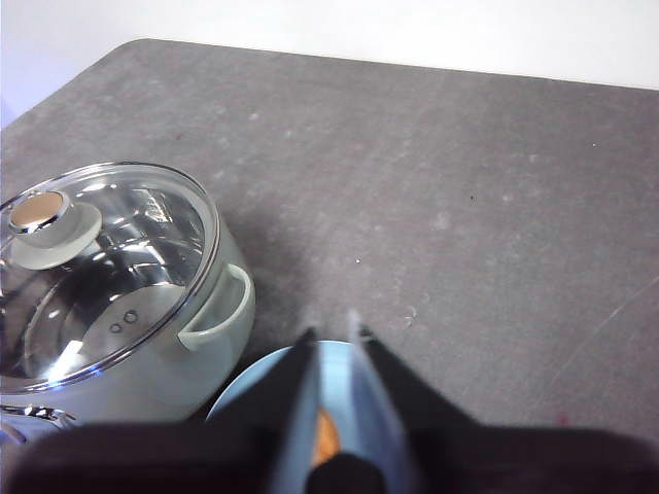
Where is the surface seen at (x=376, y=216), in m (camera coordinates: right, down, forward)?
(0.047, -0.035, 0.564)

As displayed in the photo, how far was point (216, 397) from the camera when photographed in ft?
1.39

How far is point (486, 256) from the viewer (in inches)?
19.83

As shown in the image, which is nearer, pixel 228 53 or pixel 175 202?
pixel 175 202

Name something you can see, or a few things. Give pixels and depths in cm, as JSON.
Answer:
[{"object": "plate", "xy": [339, 371], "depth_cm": 42.9}, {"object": "lid", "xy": [114, 258], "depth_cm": 49.7}, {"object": "potato", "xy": [326, 437], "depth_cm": 34.3}]

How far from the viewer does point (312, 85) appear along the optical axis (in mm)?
779

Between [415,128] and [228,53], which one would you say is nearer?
[415,128]

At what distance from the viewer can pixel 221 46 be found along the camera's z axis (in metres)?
0.92

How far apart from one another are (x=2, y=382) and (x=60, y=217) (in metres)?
0.12

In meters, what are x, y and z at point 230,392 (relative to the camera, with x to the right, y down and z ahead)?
(-0.095, 0.130, 0.410)

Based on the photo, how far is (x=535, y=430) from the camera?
0.06 m

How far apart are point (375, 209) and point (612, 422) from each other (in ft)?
1.06

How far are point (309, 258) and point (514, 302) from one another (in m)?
0.22

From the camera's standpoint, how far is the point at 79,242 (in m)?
0.35

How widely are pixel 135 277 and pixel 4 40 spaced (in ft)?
3.48

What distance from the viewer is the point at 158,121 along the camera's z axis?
76.1cm

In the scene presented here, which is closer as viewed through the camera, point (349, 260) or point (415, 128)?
point (349, 260)

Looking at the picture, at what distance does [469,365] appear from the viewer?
0.43 m
